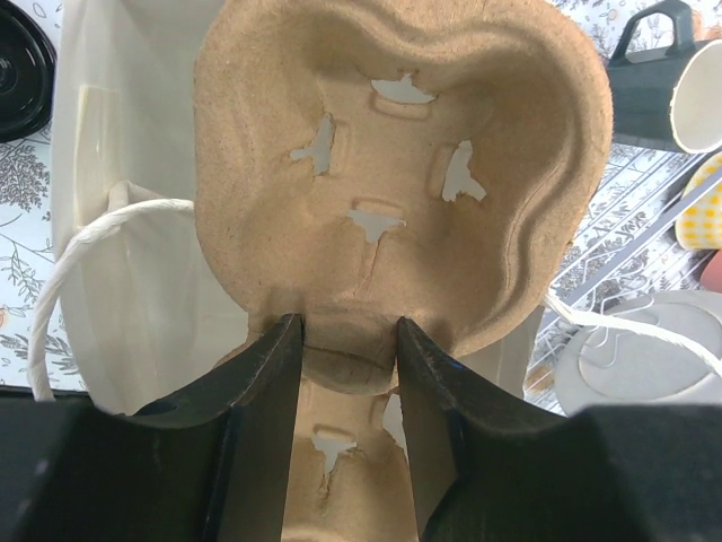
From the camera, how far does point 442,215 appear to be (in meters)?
0.157

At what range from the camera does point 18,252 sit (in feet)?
1.098

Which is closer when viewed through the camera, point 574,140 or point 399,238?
point 574,140

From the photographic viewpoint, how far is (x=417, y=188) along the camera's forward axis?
0.512 feet

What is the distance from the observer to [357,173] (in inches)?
6.13

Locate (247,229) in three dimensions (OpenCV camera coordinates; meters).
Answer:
(-0.030, -0.013, 0.129)

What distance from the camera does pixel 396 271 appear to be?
152 millimetres

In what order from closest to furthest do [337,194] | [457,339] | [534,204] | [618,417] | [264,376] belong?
1. [618,417]
2. [264,376]
3. [534,204]
4. [457,339]
5. [337,194]

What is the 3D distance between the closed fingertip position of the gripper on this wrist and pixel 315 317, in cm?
1.3

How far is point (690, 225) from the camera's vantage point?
494mm

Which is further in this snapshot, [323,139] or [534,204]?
[323,139]

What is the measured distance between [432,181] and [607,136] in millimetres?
59

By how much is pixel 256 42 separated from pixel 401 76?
0.037 m

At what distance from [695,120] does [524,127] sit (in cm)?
33.5

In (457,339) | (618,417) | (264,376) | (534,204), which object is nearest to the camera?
(618,417)

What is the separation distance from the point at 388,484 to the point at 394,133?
13.0 centimetres

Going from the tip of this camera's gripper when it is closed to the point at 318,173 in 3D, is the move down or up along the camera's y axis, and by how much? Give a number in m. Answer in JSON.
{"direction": "up", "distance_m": 0.054}

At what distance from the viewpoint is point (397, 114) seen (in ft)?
0.470

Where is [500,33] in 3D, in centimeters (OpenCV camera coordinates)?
(3.4, -5.5, 9.9)

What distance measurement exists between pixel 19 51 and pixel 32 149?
0.069m

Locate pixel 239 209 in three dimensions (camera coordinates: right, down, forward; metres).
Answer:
(-0.031, -0.018, 0.122)

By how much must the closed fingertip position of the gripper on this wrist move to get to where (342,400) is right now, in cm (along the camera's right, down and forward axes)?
(-0.2, 2.9, 1.6)

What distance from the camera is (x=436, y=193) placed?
156mm

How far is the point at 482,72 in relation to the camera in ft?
0.368

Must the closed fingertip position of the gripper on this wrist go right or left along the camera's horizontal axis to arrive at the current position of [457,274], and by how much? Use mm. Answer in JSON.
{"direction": "right", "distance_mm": 36}

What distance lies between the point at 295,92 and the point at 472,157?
2.32 inches

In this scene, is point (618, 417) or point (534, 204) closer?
point (618, 417)
